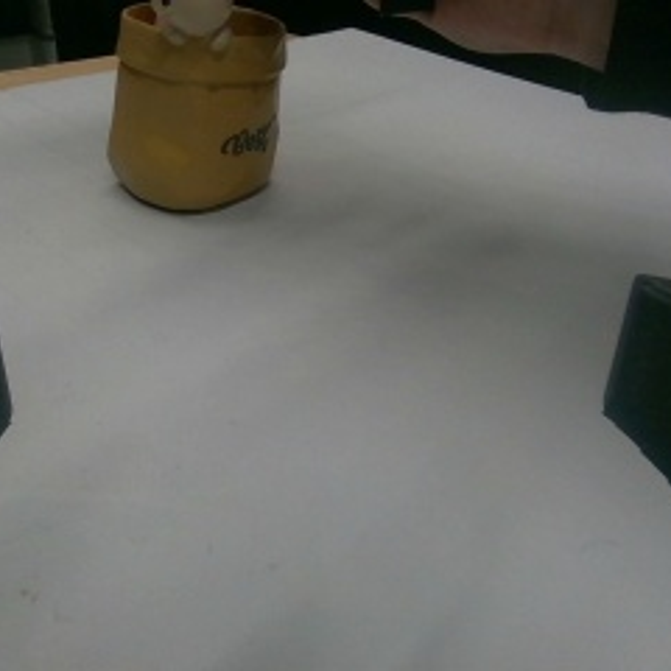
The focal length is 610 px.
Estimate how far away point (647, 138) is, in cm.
46.1
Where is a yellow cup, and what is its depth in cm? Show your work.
Location: (197, 118)
Edges: (115, 97), (279, 114)
Size in the image = sqrt((279 - 115)**2 + (114 - 97)**2) = 165 px
Real size ~ 7.6 cm
Distance = focal length * real size / size in the image = 610 * 7.6 / 165 = 28.1 cm
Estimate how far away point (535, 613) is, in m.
0.147
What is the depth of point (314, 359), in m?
0.215
